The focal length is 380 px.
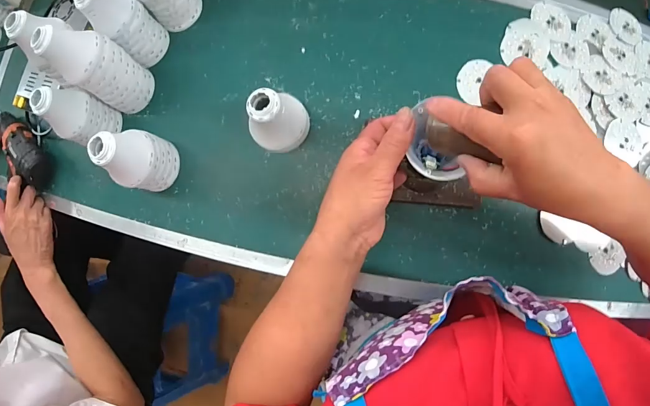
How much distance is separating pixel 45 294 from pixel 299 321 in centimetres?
39.5

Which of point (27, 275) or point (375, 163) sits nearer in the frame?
point (375, 163)

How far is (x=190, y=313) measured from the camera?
37.76 inches

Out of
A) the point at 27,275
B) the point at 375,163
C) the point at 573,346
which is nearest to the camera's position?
the point at 573,346

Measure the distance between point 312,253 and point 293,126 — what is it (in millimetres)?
162

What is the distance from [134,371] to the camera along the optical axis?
572 millimetres

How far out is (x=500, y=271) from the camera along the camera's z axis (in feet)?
1.285

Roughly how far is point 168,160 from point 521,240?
41.5cm

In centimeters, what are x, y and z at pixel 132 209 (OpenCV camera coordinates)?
(-24.5, 1.1, 44.4)

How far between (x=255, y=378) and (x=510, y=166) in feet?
0.822

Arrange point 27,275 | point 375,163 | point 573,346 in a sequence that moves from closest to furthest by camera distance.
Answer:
point 573,346, point 375,163, point 27,275

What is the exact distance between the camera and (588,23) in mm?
388

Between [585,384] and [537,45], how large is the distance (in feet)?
1.299

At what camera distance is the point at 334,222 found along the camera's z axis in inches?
11.17

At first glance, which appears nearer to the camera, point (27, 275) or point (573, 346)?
point (573, 346)

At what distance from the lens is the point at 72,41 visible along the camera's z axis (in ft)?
1.050

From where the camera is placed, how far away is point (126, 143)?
36.4 cm

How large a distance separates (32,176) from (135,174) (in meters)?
0.214

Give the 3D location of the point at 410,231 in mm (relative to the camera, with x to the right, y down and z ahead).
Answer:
(92, 32, 409)

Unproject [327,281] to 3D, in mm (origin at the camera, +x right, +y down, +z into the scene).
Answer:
(2, 61, 290)

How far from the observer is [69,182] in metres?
0.459

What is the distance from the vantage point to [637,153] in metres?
0.356
